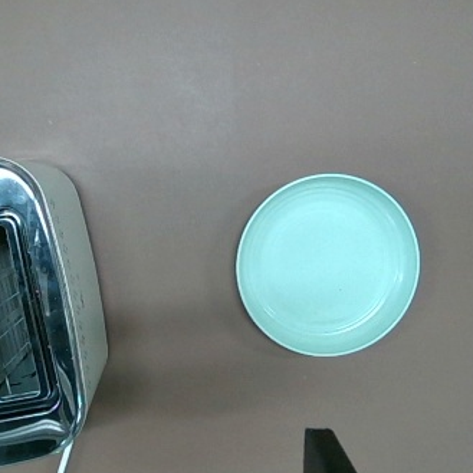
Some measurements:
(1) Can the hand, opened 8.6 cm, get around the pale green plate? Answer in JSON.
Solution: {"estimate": false}
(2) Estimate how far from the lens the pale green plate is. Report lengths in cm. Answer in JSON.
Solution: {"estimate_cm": 61.2}
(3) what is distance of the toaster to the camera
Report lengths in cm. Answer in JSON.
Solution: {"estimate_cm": 42.8}
